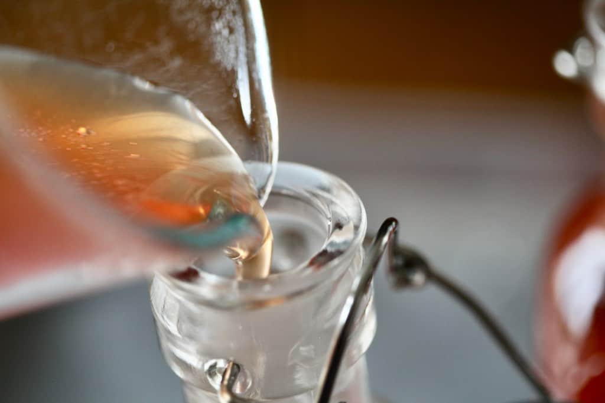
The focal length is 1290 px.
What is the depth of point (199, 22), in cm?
18.9
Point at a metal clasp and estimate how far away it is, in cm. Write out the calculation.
Position in the image: (400, 278)
Edges: (225, 368), (477, 302)
Size in pixels = √((477 − 225)² + (368 − 302)²) = 260 px
Real size ≈ 4.3 cm
Depth = focal length × real size / size in pixels = 1290 × 4.3 / 260 = 21.3 cm
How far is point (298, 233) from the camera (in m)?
0.191
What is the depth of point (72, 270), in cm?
15.1
